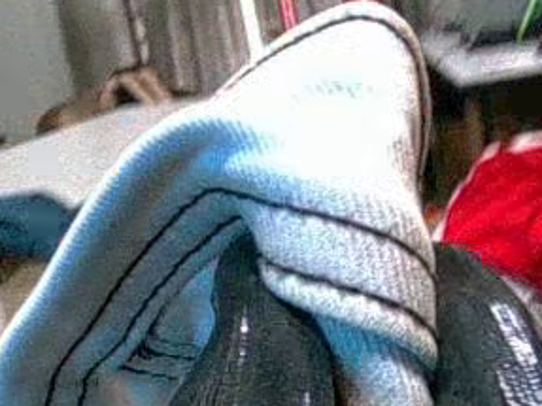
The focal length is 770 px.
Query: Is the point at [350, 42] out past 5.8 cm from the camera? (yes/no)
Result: yes
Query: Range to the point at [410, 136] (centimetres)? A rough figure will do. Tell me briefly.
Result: The depth is 8 cm.
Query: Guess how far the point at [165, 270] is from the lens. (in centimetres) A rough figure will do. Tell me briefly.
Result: The depth is 10 cm.
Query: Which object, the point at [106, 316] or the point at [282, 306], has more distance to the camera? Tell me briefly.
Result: I'd go with the point at [106, 316].
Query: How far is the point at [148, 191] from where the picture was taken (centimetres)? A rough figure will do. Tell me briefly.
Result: 9 cm from the camera.
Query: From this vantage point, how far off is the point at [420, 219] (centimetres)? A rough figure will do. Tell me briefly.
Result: The point at [420, 219] sits about 7 cm away.
